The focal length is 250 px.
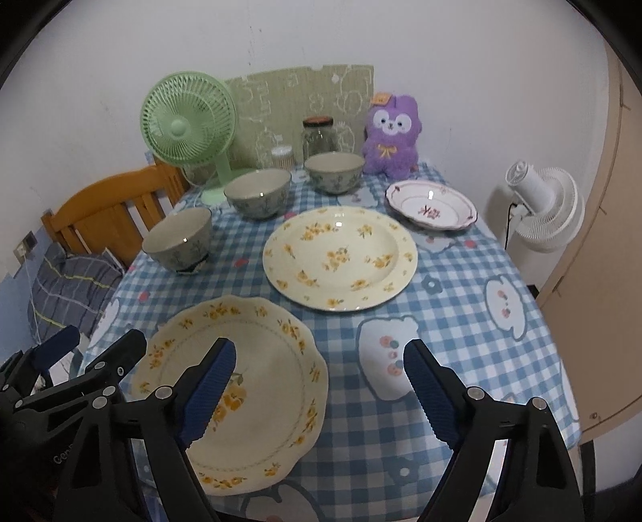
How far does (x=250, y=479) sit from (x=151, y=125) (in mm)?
560

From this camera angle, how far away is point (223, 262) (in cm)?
37.7

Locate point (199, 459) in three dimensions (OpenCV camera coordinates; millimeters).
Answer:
(-112, 171, 163)

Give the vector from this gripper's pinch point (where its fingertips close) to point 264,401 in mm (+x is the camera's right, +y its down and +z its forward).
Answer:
(-54, 85, 84)

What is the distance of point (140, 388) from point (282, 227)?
295 mm

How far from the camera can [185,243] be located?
301 mm

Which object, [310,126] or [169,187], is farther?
[169,187]

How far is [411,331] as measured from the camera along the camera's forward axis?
26.4cm

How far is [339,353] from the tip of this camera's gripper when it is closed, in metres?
0.135

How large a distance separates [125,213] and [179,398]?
94.8 cm

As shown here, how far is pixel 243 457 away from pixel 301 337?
132 millimetres

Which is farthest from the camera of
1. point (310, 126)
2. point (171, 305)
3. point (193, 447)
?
point (310, 126)

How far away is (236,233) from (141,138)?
52.2cm

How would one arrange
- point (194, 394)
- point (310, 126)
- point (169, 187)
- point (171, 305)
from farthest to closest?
point (169, 187)
point (310, 126)
point (171, 305)
point (194, 394)

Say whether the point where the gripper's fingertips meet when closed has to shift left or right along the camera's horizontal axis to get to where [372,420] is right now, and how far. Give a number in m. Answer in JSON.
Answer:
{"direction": "right", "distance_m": 0.049}

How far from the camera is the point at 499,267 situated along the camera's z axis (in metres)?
0.316

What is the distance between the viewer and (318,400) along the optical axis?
191mm

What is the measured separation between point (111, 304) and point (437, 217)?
2.009 feet

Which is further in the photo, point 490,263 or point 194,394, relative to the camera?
point 490,263

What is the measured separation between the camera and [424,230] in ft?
1.287

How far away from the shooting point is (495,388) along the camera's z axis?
0.197 meters

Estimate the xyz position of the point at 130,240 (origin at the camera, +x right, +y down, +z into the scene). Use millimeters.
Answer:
(-746, -140, 762)

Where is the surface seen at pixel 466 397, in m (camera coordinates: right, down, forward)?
(0.049, 0.041, 0.065)

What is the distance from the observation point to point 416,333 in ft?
0.859

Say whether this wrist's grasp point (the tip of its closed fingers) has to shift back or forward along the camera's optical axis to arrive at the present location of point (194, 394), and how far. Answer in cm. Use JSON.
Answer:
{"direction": "back", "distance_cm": 6.0}

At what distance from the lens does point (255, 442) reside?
0.182 m
